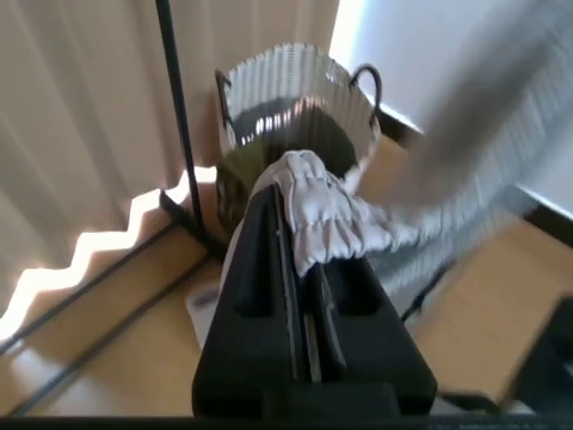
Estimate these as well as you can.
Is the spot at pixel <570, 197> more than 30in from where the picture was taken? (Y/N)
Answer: Y
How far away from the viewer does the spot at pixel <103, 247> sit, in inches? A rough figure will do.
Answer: 42in from the camera.
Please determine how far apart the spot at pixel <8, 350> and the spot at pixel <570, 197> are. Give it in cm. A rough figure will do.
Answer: ~157cm
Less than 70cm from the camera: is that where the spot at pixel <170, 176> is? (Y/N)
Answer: N
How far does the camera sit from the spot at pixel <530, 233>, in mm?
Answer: Estimated at 1236mm.
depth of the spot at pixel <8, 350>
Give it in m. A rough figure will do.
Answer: The spot at pixel <8, 350> sits about 0.90m away.
